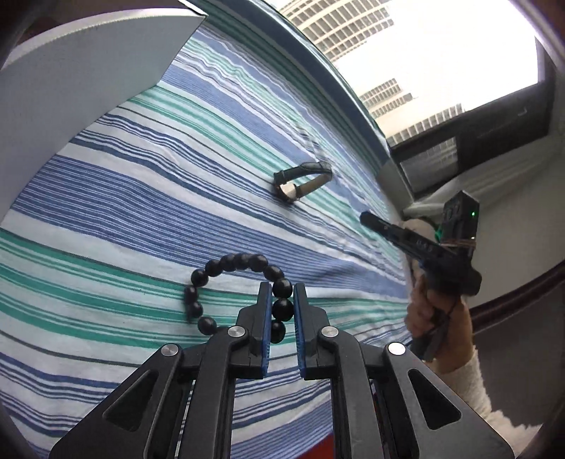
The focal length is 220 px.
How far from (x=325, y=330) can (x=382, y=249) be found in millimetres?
569

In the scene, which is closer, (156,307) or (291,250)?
(156,307)

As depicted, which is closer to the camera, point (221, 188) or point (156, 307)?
point (156, 307)

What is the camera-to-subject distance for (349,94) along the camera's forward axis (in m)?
0.604

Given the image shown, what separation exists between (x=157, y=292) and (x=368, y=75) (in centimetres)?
95.3

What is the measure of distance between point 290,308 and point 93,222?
13.7 centimetres

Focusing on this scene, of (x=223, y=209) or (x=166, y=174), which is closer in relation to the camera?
(x=166, y=174)

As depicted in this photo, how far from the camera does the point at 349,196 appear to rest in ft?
1.623

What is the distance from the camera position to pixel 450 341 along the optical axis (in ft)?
0.558

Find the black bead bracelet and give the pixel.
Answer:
[240,293]

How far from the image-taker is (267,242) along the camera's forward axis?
0.230 m

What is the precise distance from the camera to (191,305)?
0.458ft

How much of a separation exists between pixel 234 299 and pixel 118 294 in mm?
94

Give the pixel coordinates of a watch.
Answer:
(302,182)

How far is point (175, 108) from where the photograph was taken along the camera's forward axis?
18.8 centimetres

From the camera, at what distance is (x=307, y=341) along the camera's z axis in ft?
0.233

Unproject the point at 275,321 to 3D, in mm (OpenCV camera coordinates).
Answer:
(-3, 48, 113)

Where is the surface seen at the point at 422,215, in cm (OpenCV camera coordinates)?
(90.9, -11.9, 119.0)

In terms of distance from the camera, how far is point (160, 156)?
16.0 cm

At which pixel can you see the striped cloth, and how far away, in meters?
[141,212], 0.136 meters
